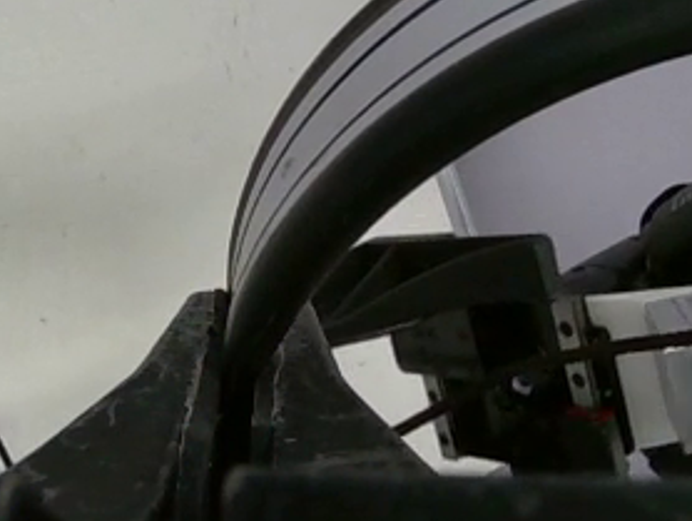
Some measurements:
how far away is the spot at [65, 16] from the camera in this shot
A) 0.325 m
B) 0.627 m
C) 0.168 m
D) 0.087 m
B) 0.627 m
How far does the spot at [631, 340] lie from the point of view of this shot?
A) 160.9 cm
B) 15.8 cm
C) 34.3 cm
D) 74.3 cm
C) 34.3 cm
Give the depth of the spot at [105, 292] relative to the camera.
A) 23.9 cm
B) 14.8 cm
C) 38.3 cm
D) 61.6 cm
D) 61.6 cm
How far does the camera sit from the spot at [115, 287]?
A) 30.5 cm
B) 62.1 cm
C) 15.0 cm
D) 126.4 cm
B) 62.1 cm
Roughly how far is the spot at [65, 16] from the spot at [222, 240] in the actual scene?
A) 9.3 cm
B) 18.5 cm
B) 18.5 cm
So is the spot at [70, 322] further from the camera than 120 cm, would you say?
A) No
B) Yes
A) No
